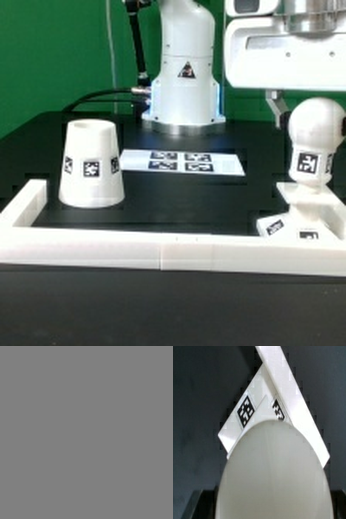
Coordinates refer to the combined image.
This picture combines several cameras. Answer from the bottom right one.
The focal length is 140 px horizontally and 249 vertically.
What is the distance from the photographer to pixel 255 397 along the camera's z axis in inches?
7.38

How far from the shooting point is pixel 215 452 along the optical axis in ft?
0.69

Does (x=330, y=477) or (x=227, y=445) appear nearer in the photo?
(x=227, y=445)

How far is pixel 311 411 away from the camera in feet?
0.69

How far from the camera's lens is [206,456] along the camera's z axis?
209mm

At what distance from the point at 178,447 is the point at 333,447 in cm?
23.9

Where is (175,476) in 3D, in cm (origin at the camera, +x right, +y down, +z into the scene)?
(-12.5, 3.7, 20.9)

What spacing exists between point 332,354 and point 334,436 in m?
0.07

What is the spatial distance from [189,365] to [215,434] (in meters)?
0.06

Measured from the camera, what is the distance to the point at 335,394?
210mm

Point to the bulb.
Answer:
(272,470)

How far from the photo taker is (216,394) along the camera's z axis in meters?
0.20

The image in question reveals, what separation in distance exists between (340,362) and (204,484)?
0.763 ft

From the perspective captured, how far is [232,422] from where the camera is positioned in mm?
194

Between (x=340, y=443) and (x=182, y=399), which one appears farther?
(x=340, y=443)

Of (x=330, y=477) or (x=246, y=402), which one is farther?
(x=330, y=477)

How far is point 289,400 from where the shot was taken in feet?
0.58

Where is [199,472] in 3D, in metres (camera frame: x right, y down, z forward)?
(-0.091, 0.034, 0.211)
